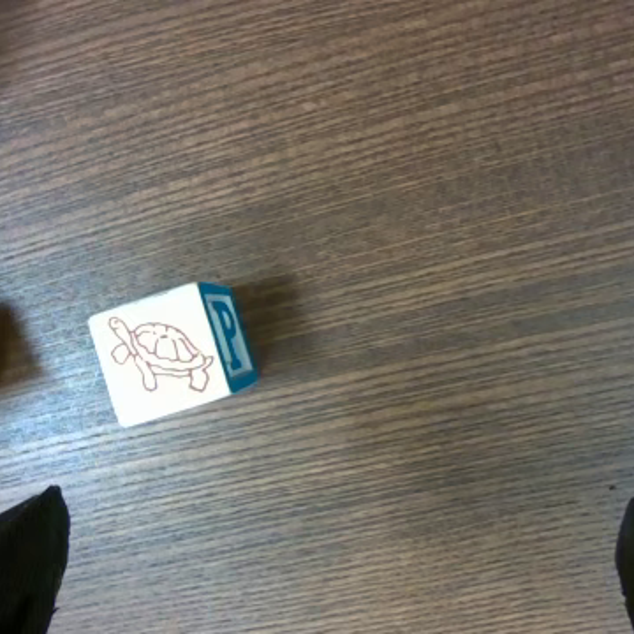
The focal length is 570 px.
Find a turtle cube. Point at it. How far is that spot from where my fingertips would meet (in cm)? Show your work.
Where the fingertips would meet: at (342, 525), depth ≈ 9.5 cm
Turtle cube: at (169, 337), depth ≈ 14.2 cm
Ahead = object depth − fingertip depth = 14.2 − 9.5 = 4.7 cm
Right of the fingertips ≈ -4.3 cm
Down from the fingertips ≈ -2.9 cm
Distance = √(ahead² + right² + down²) = √(4.7² + (-4.3)² + (-2.9)²) = 7.0 cm
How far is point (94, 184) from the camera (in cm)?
17.5
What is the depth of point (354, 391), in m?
0.168
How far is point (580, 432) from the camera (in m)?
0.162
